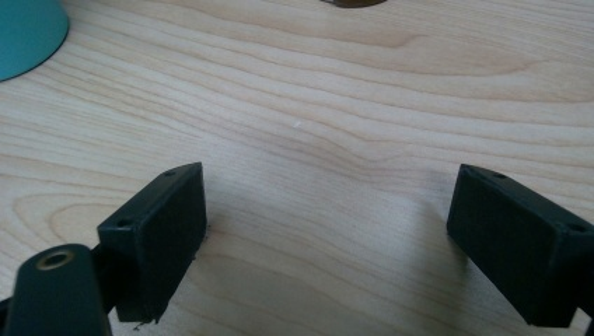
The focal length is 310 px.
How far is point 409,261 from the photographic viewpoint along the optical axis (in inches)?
3.81

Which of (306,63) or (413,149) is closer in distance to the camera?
(413,149)

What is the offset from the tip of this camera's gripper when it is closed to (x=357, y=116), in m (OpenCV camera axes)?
(0.016, -0.027, 0.010)

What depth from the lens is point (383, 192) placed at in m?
0.108

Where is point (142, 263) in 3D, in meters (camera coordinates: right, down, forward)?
(-0.031, 0.019, 0.060)

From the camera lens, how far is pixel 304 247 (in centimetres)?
9.9

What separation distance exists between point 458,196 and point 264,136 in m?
0.070

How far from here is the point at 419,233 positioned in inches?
3.98

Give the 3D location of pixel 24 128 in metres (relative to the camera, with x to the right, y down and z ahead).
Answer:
(-0.109, -0.016, 0.121)

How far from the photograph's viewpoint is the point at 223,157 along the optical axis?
4.51 inches

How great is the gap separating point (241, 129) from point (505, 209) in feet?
0.294

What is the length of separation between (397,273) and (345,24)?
0.382 ft

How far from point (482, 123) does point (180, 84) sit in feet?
0.416

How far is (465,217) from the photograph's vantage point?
83 mm

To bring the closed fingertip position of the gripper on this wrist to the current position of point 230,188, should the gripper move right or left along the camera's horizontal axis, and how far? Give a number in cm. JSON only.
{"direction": "left", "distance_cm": 3.2}

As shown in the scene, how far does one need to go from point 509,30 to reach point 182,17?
0.160 metres

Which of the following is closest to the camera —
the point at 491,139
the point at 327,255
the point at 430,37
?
the point at 327,255

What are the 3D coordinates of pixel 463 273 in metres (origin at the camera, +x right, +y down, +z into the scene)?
(0.052, 0.033, 0.095)

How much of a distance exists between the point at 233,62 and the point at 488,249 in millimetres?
120

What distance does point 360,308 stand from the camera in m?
0.090

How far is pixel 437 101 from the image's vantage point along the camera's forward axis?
12.6cm

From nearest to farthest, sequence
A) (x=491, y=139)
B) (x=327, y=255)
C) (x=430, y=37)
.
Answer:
(x=327, y=255) → (x=491, y=139) → (x=430, y=37)

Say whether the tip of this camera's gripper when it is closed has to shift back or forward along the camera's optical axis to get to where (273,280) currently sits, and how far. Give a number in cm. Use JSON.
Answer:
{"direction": "back", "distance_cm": 1.9}

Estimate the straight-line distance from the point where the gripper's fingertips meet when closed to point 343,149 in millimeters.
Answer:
17

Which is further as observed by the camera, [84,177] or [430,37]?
[430,37]

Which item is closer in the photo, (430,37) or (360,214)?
(360,214)

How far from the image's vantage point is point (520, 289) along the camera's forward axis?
0.215 ft
